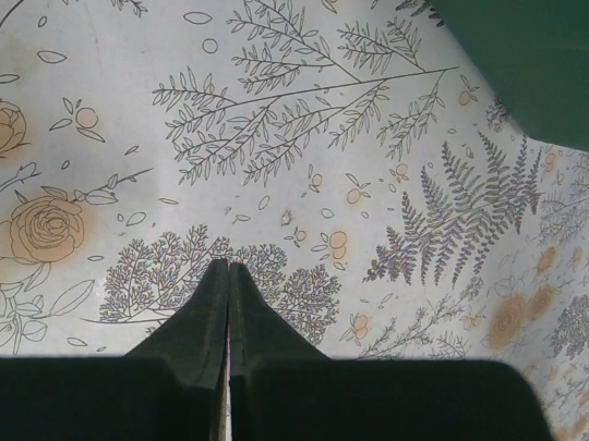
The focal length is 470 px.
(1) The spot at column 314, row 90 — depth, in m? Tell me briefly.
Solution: Somewhere near 0.213 m.
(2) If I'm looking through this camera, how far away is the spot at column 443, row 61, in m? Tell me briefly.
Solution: 0.253 m or so.
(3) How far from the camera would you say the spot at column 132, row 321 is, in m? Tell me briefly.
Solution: 0.196 m from the camera.
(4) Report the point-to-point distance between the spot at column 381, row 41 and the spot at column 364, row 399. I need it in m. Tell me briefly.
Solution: Just about 0.218 m.
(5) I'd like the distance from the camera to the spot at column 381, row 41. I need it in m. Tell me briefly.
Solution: Depth: 0.225 m.
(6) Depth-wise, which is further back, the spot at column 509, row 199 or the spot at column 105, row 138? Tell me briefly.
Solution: The spot at column 509, row 199, by depth.
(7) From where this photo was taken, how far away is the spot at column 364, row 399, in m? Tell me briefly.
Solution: About 0.033 m from the camera.
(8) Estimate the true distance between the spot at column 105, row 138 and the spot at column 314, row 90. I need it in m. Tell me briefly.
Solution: Somewhere around 0.096 m.
